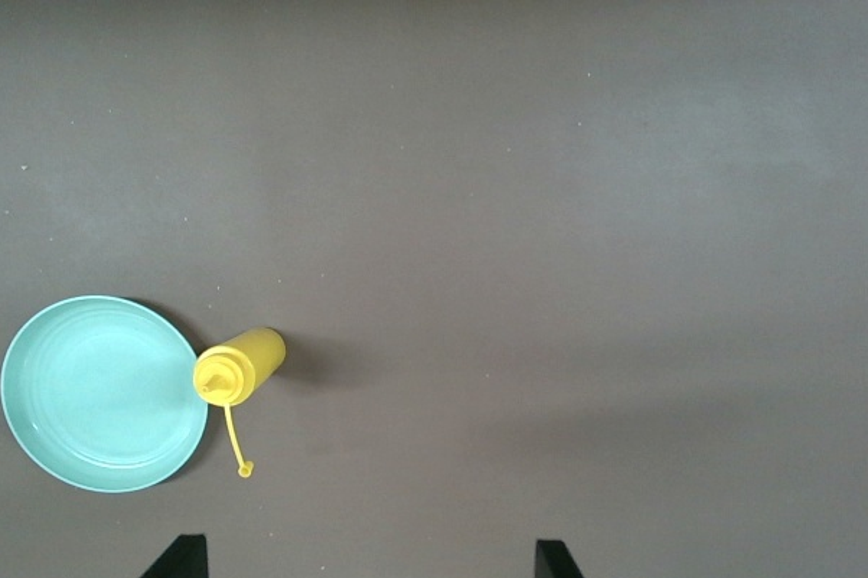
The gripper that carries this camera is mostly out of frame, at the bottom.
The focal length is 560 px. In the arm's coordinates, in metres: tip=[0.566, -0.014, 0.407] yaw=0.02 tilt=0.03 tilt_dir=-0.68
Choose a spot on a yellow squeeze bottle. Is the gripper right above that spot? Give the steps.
Yellow squeeze bottle: at (231, 368)
Where the gripper would land: (388, 352)
Offset right in the image: about -0.117 m
Offset up in the image: about 0.010 m, after correcting for the viewing angle (in raw pixels, the point is below the landing spot)
Image right, in the arm's axes = (cos(yaw), sin(yaw)) = (cos(0.02), sin(0.02)) = (1.000, 0.020)
Image up, in the arm's axes = (-sin(yaw), cos(yaw)) = (-0.020, 1.000)
Move = offset right * image right + offset up * image up = -0.117 * (1.000, 0.020) + 0.010 * (-0.020, 1.000) = (-0.117, 0.008) m
New position = tip + move = (0.566, -0.014) + (-0.117, 0.008) = (0.449, -0.006) m
Length of the move = sqrt((-0.117)^2 + 0.008^2) = 0.117 m
Lined up (within 0.02 m)? 0.117 >= 0.02, so no
